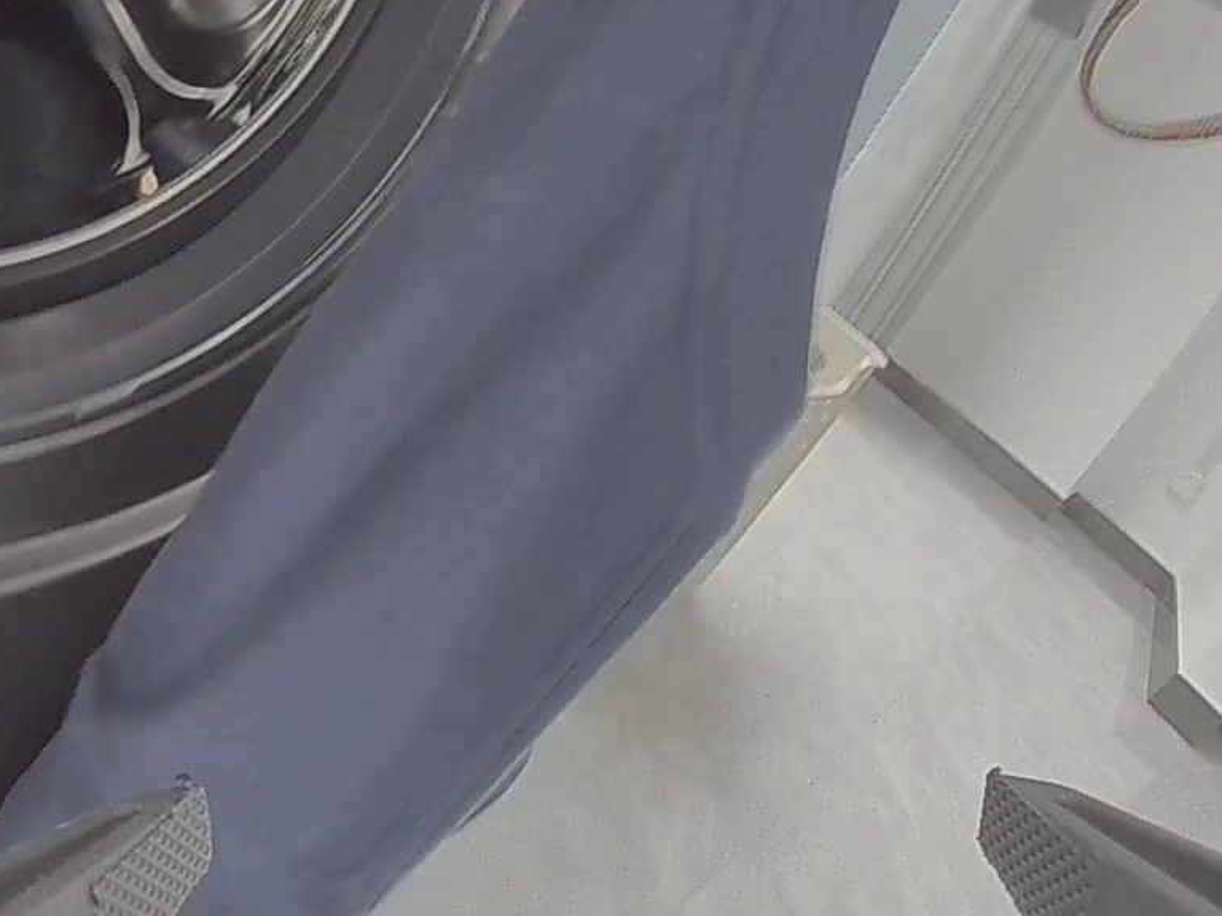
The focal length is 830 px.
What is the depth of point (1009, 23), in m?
1.61
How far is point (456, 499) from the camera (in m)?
0.17
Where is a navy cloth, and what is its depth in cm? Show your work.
Position in the image: (540, 384)
Edge pixels: (309, 320), (689, 570)
Size in pixels = √((689 − 309)² + (570 − 320)²) = 455 px
Actual size ≈ 10.0 cm
Distance = focal length × actual size / size in pixels = 830 × 10.0 / 455 = 18.2 cm
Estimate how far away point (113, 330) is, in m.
0.25
